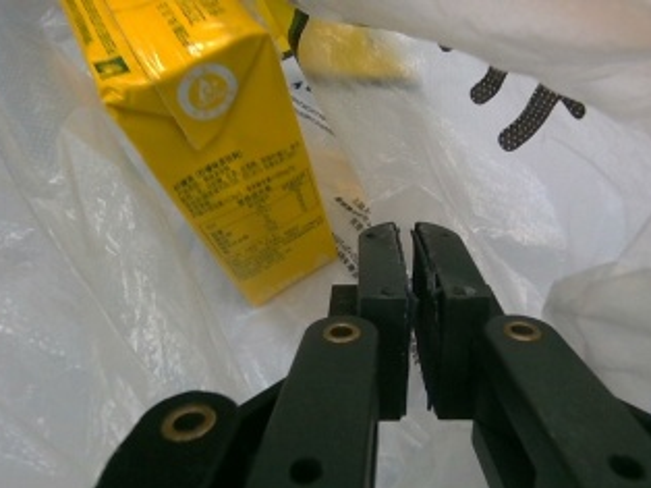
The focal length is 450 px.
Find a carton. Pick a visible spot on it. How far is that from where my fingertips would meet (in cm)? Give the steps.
Where the fingertips would meet: at (414, 275), depth ≈ 11.2 cm
Carton: at (218, 133), depth ≈ 11.7 cm
Ahead = object depth - fingertip depth = 11.7 - 11.2 = 0.5 cm
Right of the fingertips ≈ -5.0 cm
Down from the fingertips ≈ -3.6 cm
Distance = sqrt(ahead^2 + right^2 + down^2) = sqrt(0.5^2 + (-5.0)^2 + (-3.6)^2) = 6.2 cm
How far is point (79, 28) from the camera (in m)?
0.107
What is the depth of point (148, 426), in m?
0.055
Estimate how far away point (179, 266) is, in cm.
19.6
